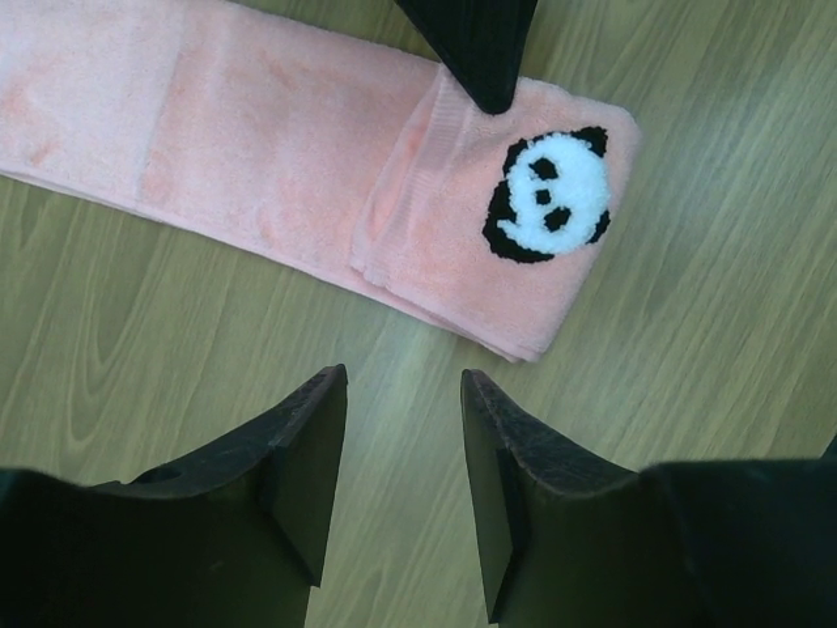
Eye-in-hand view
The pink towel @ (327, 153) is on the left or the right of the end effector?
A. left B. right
A. left
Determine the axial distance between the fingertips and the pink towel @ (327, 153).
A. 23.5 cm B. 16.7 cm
B. 16.7 cm
